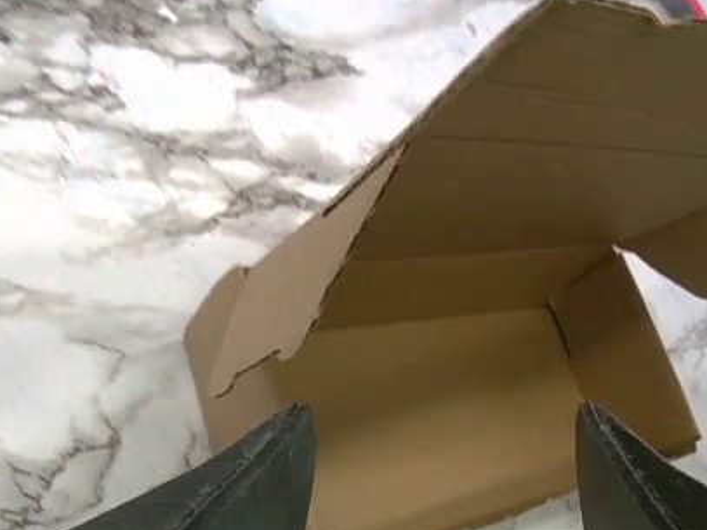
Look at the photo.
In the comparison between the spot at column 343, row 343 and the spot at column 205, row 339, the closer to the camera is the spot at column 205, row 339.
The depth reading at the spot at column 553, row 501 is 30 centimetres.
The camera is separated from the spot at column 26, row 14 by 31 centimetres.
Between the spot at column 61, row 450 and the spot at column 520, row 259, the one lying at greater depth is the spot at column 520, row 259.
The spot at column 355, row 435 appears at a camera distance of 28 centimetres.
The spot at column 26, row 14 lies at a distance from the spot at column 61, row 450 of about 17 centimetres.
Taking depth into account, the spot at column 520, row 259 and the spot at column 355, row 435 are 9 centimetres apart.
